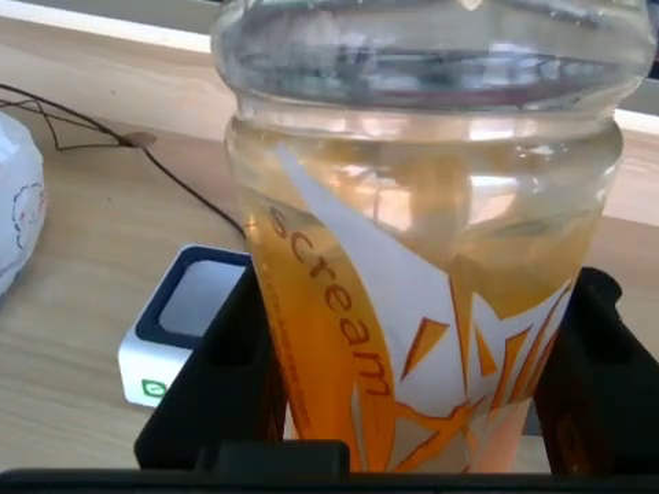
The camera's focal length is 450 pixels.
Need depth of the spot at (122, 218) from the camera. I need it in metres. 0.495 meters.
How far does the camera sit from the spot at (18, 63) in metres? 0.646 meters.
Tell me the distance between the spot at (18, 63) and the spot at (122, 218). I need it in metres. 0.334 meters.
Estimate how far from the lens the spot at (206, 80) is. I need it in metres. 0.585 meters.
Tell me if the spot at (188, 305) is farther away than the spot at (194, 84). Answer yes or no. No.
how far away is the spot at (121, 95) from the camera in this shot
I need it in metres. 0.634 meters.
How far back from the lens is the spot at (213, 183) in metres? 0.557 meters.
